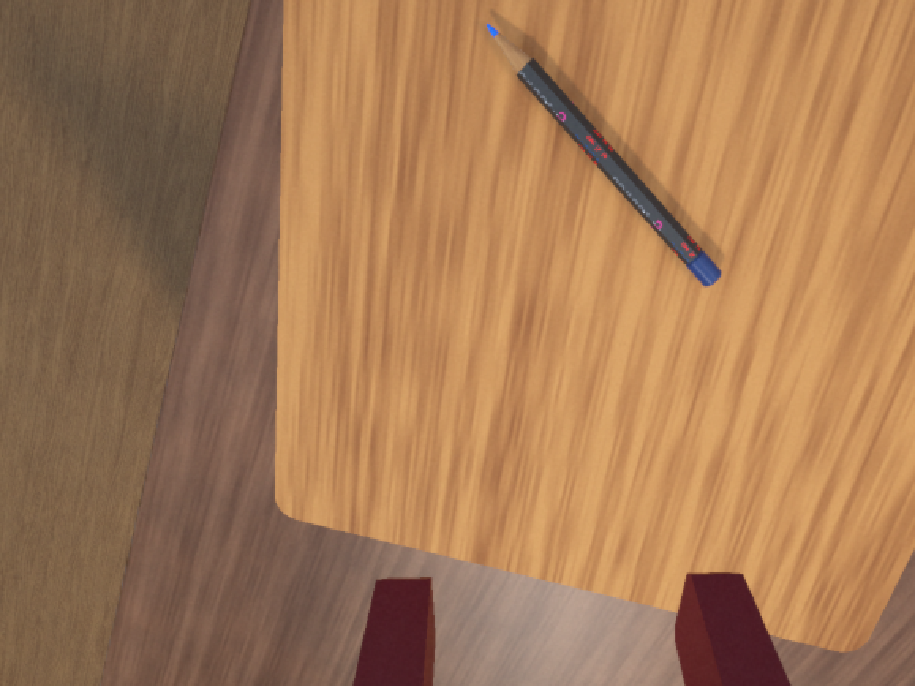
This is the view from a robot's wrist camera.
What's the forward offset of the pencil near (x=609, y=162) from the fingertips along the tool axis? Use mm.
I'd say 242mm.
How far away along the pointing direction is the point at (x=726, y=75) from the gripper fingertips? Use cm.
24.8cm forward.
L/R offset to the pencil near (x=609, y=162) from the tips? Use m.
For the pencil near (x=609, y=162): 0.041m to the right.
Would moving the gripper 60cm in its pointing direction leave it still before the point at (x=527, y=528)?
no
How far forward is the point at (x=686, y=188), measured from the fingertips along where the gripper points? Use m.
About 0.242m, forward only.
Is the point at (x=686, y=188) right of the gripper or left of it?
right
